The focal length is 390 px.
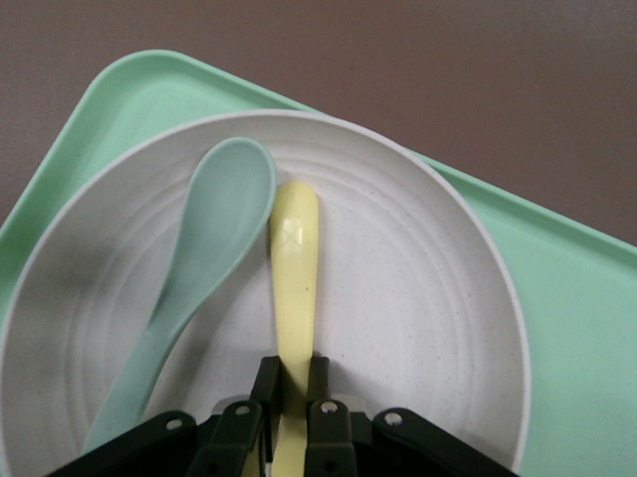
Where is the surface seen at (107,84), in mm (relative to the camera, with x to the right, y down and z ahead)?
(-100, -73, 180)

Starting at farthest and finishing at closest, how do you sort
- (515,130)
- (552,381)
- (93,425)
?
1. (515,130)
2. (552,381)
3. (93,425)

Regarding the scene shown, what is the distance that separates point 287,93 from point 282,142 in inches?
1.86

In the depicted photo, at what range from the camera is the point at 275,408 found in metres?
0.139

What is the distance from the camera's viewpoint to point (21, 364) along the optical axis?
0.135 m

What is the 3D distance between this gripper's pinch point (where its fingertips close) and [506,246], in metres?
0.110

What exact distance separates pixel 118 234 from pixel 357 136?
0.102m

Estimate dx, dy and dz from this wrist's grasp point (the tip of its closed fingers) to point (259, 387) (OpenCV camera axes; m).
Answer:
(-0.011, -0.008, -0.028)

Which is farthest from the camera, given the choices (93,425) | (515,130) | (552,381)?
(515,130)

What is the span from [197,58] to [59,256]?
119 mm

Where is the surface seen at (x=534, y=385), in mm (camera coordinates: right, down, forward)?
(90, 61, 161)

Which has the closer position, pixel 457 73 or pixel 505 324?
pixel 505 324

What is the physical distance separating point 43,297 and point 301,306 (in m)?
0.095

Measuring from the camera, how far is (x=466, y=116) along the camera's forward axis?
0.616ft

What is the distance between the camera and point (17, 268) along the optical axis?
6.58 inches

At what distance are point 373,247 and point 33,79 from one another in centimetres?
19.3

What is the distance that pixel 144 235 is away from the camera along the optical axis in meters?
0.157

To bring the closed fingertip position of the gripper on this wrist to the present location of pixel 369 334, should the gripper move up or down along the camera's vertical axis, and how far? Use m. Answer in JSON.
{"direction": "up", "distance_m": 0.020}

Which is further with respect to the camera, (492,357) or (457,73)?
(457,73)

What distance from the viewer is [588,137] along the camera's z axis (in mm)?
185

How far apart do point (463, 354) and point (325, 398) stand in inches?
2.40

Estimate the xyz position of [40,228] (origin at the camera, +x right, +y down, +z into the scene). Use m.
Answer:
(-0.126, -0.005, 0.171)

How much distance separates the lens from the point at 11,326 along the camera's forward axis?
13.3 cm

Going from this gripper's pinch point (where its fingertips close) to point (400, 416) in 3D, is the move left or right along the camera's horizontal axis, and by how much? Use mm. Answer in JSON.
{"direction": "right", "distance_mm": 34}

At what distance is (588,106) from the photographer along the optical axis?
18.8cm

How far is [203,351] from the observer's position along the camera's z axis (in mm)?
158

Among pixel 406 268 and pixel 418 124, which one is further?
pixel 418 124
